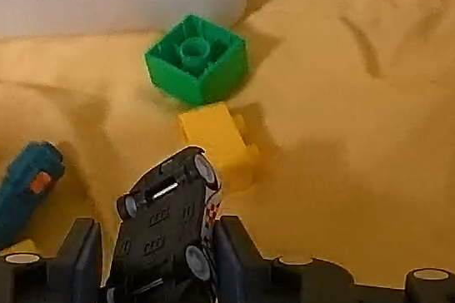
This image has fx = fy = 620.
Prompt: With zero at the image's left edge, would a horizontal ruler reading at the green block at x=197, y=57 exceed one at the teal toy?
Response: yes

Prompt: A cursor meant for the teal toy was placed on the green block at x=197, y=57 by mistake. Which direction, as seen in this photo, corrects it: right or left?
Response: left

